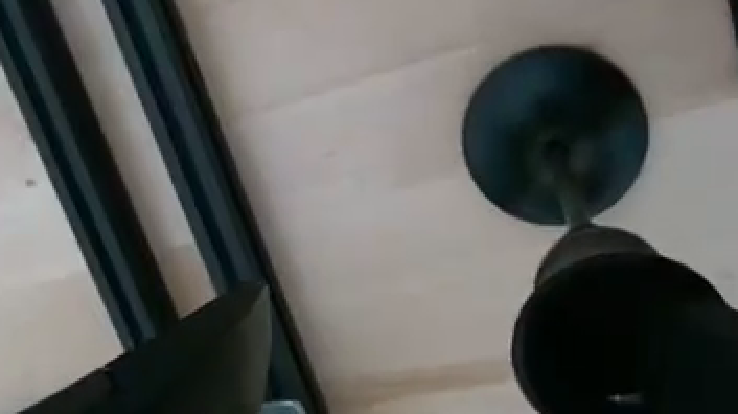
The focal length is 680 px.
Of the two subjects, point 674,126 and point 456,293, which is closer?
point 674,126

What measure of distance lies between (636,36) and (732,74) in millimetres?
37

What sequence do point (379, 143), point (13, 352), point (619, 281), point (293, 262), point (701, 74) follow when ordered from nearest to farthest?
point (619, 281) → point (701, 74) → point (379, 143) → point (293, 262) → point (13, 352)

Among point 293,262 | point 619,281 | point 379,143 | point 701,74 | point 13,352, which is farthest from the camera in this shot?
point 13,352

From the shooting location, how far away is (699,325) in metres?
0.09

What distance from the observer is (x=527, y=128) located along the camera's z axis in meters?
0.25

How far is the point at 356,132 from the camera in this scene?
27.6 cm

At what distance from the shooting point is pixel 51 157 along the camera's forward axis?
0.944 feet

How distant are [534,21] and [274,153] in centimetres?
11.7

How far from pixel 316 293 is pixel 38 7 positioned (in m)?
0.17

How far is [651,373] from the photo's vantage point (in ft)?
0.32

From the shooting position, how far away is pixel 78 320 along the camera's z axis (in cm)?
31.9

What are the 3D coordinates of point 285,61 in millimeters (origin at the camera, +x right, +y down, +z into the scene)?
(-34, -59, 273)

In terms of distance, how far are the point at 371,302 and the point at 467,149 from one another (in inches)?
3.23

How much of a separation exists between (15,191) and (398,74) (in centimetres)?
18.2

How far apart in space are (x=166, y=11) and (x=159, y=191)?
7.8cm

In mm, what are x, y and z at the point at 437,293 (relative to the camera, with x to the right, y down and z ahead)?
(30, 37, 291)

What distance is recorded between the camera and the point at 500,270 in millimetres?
282

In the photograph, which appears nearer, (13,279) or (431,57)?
(431,57)

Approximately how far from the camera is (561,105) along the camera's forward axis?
24.6 cm

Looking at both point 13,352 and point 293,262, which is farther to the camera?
point 13,352

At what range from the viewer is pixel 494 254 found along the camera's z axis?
28.0 centimetres

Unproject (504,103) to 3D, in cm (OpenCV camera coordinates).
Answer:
(5.1, -3.9, 25.2)
